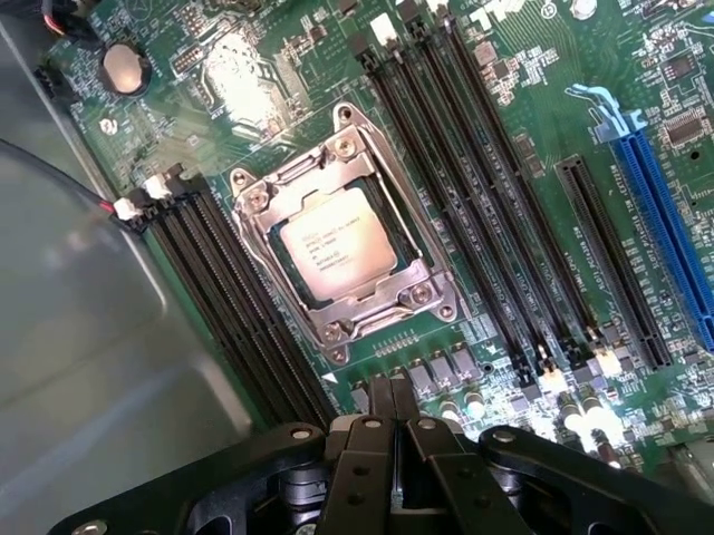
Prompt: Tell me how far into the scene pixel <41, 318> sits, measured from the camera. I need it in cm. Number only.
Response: 16.1

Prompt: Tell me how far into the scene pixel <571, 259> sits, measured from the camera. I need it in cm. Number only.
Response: 17.8

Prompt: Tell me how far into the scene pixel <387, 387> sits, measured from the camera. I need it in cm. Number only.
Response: 14.2

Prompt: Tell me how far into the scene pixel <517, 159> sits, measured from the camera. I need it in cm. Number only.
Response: 17.0

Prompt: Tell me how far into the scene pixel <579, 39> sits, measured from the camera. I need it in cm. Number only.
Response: 15.8

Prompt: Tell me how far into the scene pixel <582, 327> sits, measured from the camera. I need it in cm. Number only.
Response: 18.0

